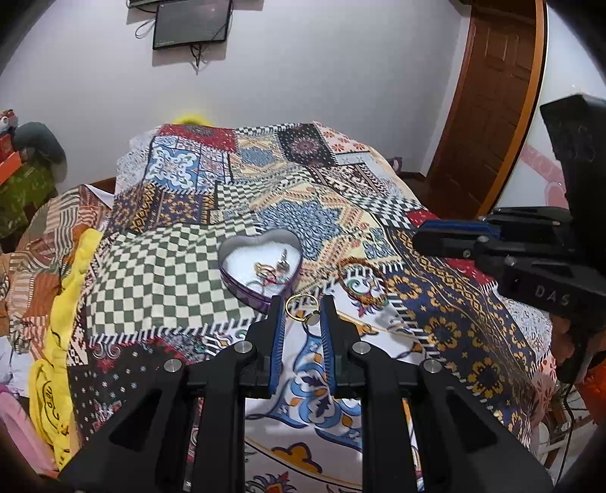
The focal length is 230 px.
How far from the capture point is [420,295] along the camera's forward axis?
234mm

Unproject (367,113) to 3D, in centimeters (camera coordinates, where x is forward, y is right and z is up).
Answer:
(145.6, 46.4, 95.1)

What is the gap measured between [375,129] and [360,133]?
147 mm

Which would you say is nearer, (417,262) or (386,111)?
(417,262)

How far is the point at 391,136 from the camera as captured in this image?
5.479ft

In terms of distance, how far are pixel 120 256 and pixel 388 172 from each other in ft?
2.24

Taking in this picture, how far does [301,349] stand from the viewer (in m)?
0.20

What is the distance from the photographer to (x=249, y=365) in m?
0.07

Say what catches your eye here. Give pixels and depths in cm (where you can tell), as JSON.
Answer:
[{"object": "purple heart-shaped tin", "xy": [261, 266], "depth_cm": 26.1}, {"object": "gold ring", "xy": [301, 306]}, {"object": "wooden door", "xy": [492, 106]}, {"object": "patchwork bedspread", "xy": [303, 190], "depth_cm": 41.1}, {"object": "red-and-gold beaded bracelet", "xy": [362, 279]}]

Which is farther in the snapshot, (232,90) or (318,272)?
(232,90)

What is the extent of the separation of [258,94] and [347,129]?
69.2 cm

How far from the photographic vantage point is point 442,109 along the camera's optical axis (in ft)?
5.21

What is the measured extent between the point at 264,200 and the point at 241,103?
1092 mm

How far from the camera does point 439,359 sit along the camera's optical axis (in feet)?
0.56

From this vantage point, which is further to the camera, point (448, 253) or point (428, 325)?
point (428, 325)

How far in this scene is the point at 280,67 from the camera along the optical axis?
3.458ft

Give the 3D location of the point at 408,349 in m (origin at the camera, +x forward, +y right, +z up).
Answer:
(0.183, 0.096, -0.096)

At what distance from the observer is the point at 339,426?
13.1 cm
